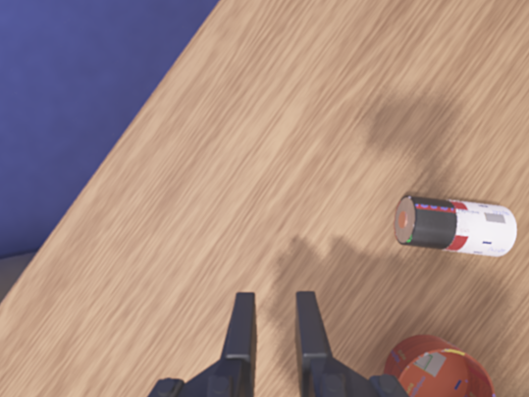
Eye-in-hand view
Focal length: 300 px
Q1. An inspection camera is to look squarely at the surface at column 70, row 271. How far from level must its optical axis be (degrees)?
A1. 90

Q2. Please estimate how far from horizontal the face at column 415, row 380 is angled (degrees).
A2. 0

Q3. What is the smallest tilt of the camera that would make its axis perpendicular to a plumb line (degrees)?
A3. 88

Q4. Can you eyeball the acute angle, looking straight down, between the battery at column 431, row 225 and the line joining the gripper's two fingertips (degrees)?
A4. 8

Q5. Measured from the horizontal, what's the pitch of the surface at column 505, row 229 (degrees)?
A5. 6

